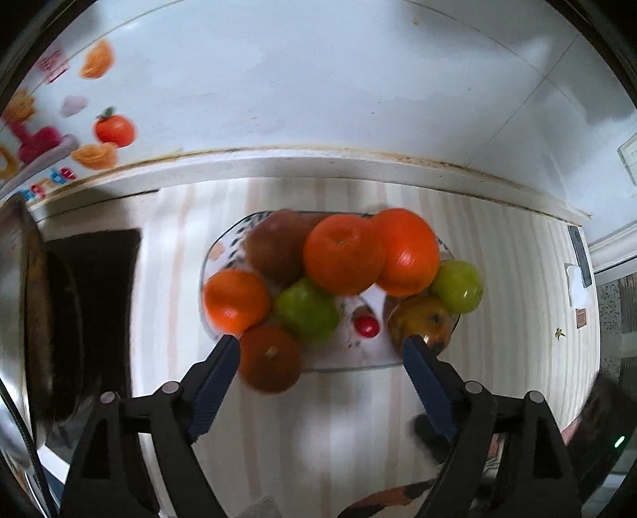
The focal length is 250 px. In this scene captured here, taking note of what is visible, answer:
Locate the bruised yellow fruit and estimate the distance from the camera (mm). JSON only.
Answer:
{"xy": [419, 320], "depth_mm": 187}

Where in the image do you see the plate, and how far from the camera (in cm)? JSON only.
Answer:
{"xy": [350, 365], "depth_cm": 22.6}

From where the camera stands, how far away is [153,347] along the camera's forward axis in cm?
21.7

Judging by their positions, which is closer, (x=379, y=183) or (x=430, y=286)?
(x=430, y=286)

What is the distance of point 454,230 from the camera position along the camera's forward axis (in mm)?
297

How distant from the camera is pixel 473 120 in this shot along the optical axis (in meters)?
0.191

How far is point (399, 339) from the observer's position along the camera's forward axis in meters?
0.204

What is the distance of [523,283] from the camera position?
0.292 meters

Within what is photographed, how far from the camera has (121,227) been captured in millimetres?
248

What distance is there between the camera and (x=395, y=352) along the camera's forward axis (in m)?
0.232

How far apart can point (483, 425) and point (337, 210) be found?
0.262m

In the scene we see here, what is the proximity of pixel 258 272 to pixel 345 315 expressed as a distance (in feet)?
0.318

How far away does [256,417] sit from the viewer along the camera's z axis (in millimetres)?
213

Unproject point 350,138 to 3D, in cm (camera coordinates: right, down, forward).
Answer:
(3.3, -14.6, 24.1)

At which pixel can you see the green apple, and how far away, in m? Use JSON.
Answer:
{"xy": [306, 311], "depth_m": 0.192}

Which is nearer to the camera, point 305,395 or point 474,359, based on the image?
point 305,395

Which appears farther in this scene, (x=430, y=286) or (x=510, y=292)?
(x=510, y=292)

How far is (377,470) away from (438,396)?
0.750ft

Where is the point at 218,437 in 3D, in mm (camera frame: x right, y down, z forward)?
(-110, 179, 201)
